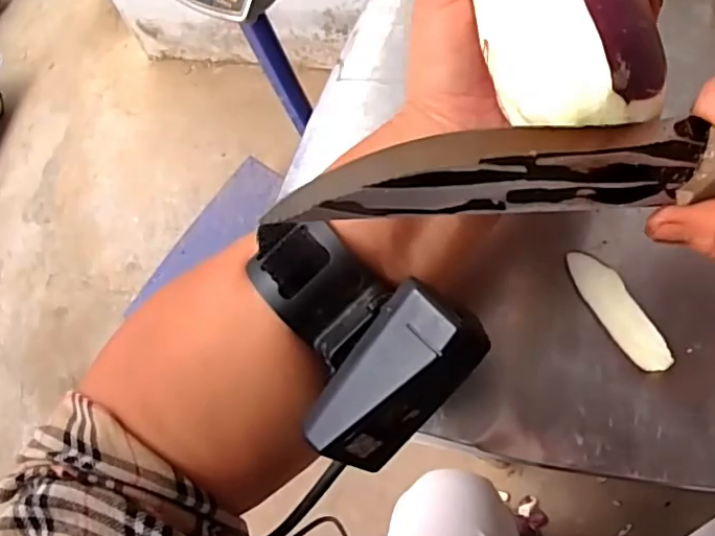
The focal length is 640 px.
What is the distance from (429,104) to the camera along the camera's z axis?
0.768 ft

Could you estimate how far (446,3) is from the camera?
0.754ft

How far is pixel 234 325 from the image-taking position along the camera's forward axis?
230 mm

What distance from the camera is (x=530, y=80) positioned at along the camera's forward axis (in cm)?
19.0

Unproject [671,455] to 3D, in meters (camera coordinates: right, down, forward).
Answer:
(0.128, 0.083, 0.241)

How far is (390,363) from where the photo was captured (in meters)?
0.21

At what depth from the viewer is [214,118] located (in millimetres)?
1527

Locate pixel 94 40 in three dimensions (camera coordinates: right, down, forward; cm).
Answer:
(-82.7, -63.4, 172.3)

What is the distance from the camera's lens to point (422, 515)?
0.58m

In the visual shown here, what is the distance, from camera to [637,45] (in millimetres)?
178

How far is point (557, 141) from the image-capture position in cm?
17.9

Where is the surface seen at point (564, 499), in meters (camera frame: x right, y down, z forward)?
(0.313, 0.380, 0.949)
